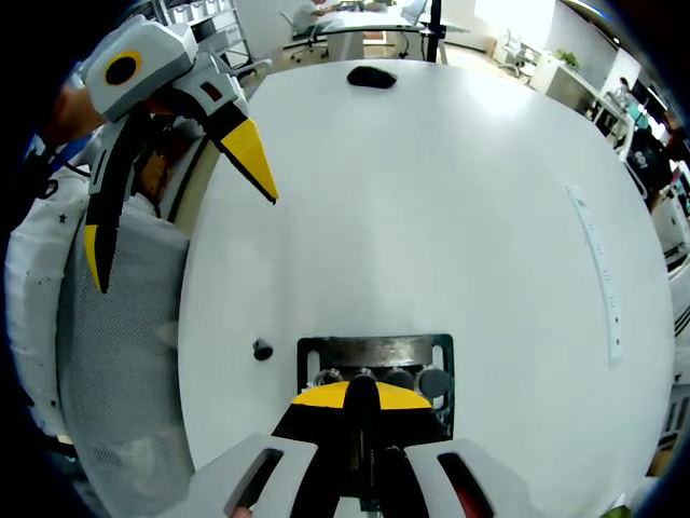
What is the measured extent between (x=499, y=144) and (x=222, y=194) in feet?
1.397

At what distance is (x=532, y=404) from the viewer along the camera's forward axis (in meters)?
0.162

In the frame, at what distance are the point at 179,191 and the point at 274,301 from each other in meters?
1.673

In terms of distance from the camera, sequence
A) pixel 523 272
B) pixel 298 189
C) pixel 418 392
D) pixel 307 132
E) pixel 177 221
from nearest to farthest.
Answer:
pixel 418 392 → pixel 523 272 → pixel 298 189 → pixel 307 132 → pixel 177 221

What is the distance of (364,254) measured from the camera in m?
0.222

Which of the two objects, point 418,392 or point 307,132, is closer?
point 418,392

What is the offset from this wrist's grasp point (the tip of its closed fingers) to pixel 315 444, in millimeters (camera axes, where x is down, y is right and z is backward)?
(-10, -17, 69)

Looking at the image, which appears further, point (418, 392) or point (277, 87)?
point (277, 87)

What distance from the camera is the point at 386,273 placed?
0.705 ft

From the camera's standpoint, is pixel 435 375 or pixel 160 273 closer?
pixel 435 375

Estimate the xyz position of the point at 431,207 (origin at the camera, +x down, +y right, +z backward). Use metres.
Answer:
(-0.076, 0.083, -0.235)

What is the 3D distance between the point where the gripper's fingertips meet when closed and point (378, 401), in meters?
0.044

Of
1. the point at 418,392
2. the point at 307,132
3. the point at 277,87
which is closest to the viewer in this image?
the point at 418,392

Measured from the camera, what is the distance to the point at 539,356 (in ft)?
0.581

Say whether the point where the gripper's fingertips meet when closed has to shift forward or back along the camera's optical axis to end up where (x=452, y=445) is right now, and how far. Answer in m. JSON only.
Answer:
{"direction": "back", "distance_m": 0.075}

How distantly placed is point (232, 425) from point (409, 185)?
1.081 ft

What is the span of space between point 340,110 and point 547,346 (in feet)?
1.441

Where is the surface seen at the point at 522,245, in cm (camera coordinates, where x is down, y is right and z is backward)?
(-3.7, 19.4, -21.6)

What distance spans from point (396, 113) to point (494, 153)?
164 mm

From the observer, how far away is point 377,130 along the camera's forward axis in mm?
280

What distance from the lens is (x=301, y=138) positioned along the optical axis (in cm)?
28.4

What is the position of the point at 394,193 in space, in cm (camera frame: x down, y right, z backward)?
(-9.3, 4.3, -24.2)

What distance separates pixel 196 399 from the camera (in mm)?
184

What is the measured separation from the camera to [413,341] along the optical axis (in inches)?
6.01

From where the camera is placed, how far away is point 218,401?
0.603 feet

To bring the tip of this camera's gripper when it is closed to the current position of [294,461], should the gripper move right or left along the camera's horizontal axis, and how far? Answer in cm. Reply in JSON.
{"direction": "left", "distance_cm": 2.1}

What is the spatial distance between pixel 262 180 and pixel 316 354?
0.148 m
